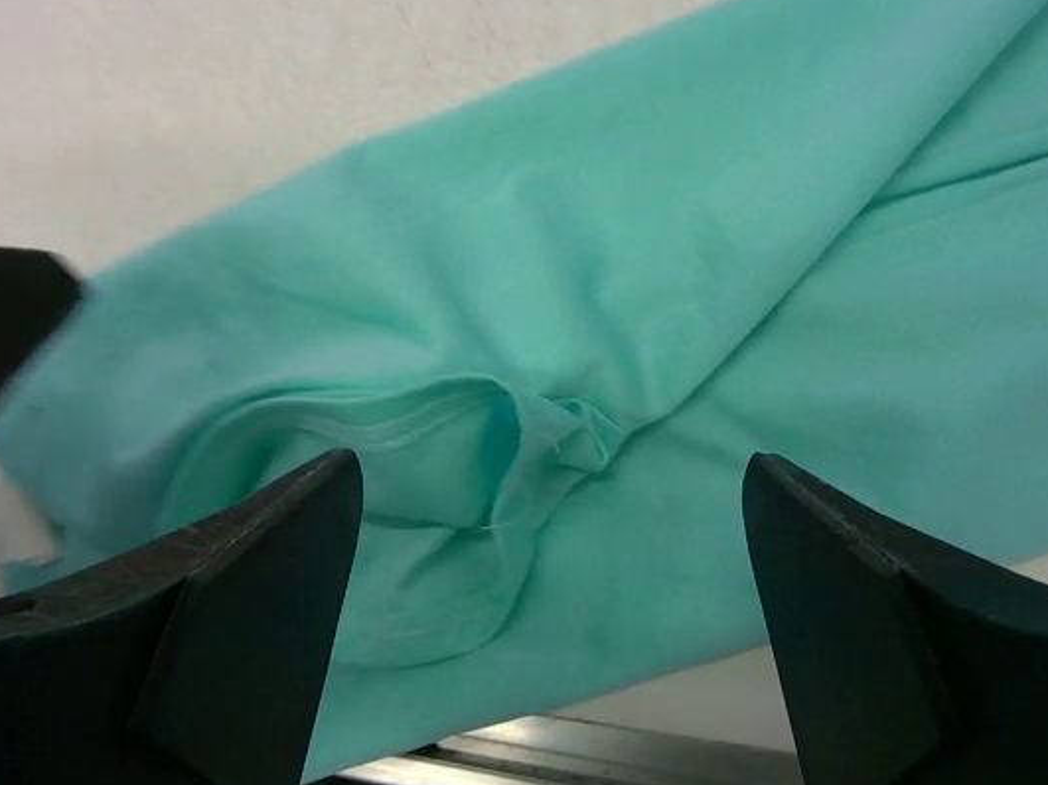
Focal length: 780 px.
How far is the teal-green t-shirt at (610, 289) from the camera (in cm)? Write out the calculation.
Actual size: about 20.1 cm
Opposite edges: (540, 75), (730, 654)
Size in pixels = sqrt((730 - 540)^2 + (654 - 75)^2) = 609 px
Distance from the camera = focal length * actual size / size in pixels = 780 * 20.1 / 609 = 25.7 cm
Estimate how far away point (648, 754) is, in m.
0.23
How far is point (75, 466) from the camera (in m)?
0.25
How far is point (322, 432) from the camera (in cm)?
21.5
